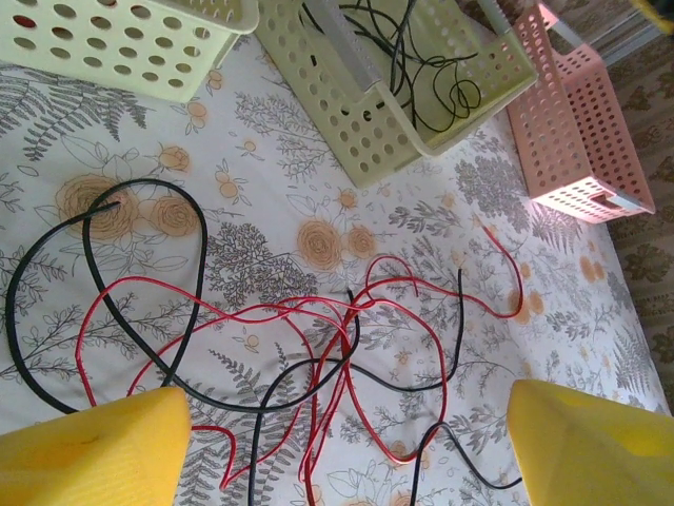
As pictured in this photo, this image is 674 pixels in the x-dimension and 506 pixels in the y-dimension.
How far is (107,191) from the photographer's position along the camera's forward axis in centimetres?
22.9

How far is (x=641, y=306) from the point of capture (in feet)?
2.30

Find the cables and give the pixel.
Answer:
(348,317)

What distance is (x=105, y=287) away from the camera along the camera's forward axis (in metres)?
0.21

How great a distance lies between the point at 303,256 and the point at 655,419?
243 millimetres

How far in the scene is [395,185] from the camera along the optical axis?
38.6 cm

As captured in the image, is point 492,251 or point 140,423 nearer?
point 140,423

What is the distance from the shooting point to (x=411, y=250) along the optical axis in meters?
0.37

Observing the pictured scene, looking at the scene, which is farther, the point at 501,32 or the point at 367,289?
the point at 501,32

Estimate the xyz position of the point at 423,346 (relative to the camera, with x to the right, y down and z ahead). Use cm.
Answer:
(6.9, 7.7, 34.2)

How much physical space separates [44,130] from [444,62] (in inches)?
16.21

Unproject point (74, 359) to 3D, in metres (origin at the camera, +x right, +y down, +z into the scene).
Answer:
(-0.129, 0.052, 0.197)

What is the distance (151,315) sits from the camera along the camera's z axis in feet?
0.74

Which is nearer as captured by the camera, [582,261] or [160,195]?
[160,195]

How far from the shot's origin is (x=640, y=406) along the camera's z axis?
0.56 meters

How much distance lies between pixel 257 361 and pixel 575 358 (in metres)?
0.41

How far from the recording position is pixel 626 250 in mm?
727

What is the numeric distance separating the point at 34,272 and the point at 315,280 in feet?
0.54
